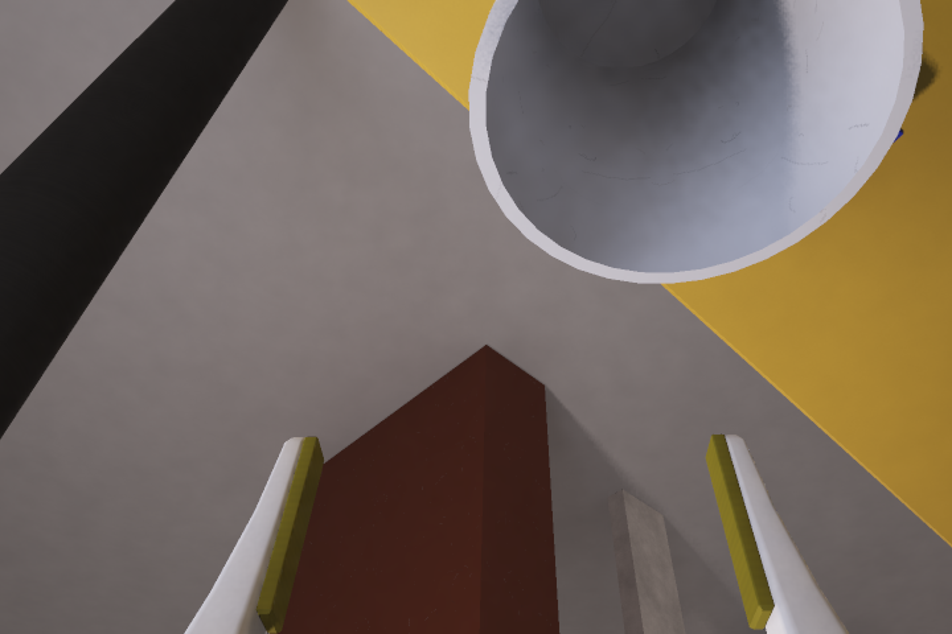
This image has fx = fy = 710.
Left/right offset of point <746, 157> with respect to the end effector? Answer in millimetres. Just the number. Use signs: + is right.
+53

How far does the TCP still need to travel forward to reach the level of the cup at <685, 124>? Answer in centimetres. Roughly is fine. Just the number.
10

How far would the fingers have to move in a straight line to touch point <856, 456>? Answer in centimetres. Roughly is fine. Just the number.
28

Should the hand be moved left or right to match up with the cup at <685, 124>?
right

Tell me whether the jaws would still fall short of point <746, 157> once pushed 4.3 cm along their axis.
Yes.

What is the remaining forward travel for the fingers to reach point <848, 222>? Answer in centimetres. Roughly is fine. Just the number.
13

